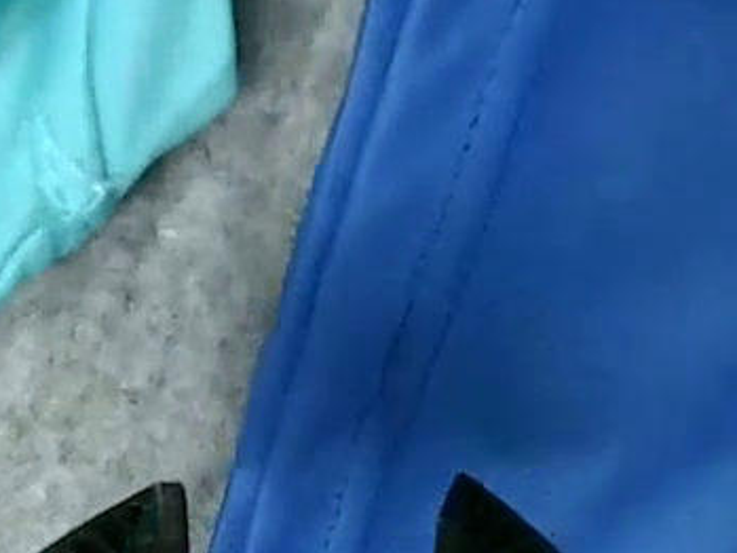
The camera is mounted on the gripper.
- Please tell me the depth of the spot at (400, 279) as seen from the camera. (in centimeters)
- 13.1 centimeters
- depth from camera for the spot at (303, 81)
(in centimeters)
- 12.6 centimeters
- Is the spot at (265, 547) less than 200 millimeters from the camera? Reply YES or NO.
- YES
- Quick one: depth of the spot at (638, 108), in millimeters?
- 128 millimeters
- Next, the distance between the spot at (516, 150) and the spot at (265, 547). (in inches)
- 2.7 inches
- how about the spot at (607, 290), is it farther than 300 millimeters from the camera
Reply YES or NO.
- NO
